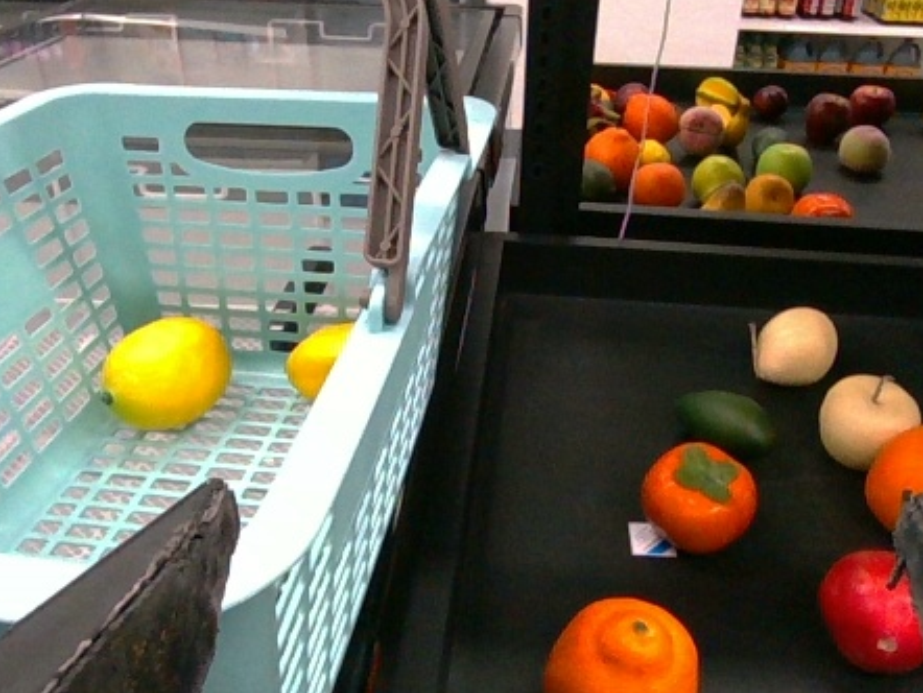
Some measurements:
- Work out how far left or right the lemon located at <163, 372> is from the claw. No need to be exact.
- 20 cm left.
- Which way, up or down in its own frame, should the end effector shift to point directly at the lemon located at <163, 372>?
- Down.
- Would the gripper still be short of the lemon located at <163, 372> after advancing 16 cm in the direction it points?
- Yes.
